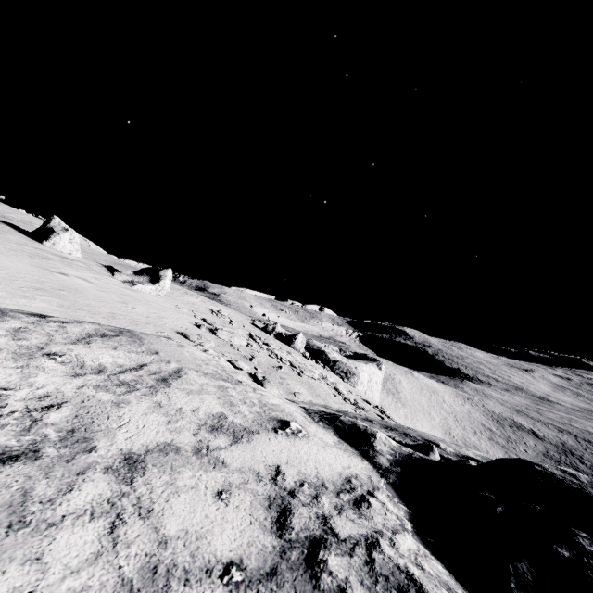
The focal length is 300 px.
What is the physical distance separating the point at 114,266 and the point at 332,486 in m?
27.8

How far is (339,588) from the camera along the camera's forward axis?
3.65 meters

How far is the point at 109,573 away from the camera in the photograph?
121 inches

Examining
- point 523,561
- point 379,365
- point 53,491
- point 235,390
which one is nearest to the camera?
point 53,491

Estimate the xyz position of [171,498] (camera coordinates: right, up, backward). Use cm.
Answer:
(-174, -282, -413)

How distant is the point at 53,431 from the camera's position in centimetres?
454

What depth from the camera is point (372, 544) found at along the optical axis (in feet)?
14.4

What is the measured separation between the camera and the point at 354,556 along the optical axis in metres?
4.11

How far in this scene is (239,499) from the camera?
4527mm

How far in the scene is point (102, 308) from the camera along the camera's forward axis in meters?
13.7

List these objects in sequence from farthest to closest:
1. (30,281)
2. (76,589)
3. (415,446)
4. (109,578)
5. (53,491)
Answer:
(30,281) > (415,446) > (53,491) > (109,578) > (76,589)

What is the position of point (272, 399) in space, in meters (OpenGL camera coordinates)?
(-0.73, -3.17, -9.11)

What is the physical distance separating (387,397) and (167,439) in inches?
2700

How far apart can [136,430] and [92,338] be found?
4.40 metres

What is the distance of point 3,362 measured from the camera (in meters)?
5.74

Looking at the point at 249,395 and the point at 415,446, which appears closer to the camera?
the point at 249,395

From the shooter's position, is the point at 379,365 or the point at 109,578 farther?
the point at 379,365

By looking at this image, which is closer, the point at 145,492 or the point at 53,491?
the point at 53,491

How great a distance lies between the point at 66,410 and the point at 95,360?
225 centimetres

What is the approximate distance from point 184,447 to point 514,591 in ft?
17.8

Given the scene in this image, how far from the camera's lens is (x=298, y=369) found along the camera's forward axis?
25.3 m

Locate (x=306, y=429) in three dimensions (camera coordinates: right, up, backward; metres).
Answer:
(0.24, -3.34, -7.44)

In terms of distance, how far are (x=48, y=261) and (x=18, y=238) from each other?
4005mm
